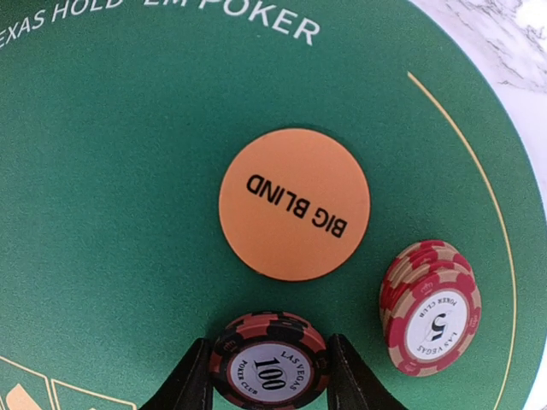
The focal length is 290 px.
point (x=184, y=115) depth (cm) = 9.4
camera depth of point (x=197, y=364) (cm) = 7.5
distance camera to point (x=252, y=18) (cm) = 9.5
